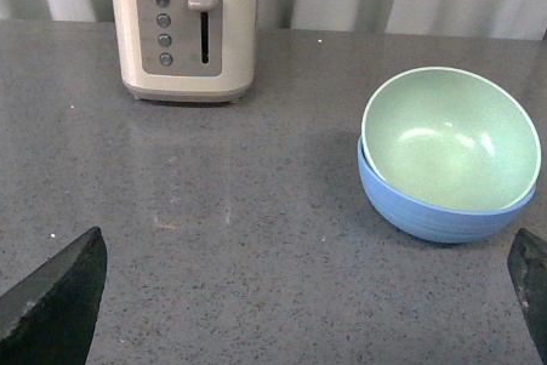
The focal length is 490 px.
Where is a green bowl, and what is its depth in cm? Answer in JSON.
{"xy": [450, 140], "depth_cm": 42.9}
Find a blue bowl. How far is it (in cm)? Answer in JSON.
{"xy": [432, 222], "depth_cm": 33.7}
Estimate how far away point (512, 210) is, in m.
0.329
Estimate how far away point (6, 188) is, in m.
0.413
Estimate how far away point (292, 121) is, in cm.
52.8
